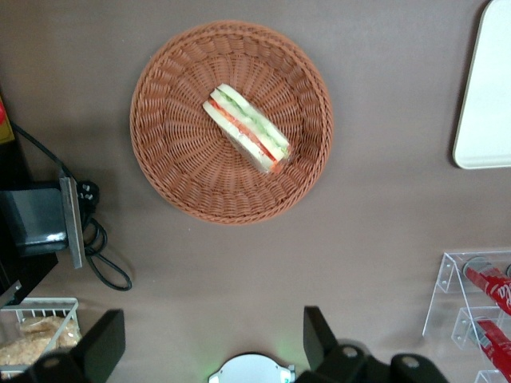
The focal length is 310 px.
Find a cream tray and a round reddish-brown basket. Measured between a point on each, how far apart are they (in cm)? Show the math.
Cream tray: pixel (487, 95), depth ≈ 49.8 cm
Round reddish-brown basket: pixel (184, 183), depth ≈ 50.7 cm
Gap in the image plane ≈ 51.1 cm
Depth gap = 50.7 − 49.8 = 0.9 cm
Distance = √(gap in the image plane² + depth gap²) = √(51.1² + 0.9²) = 51.1 cm
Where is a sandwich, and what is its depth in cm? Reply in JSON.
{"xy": [247, 128], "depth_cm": 41.3}
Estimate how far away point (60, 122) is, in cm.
48.2
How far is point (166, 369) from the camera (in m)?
0.694
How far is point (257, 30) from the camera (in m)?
0.401
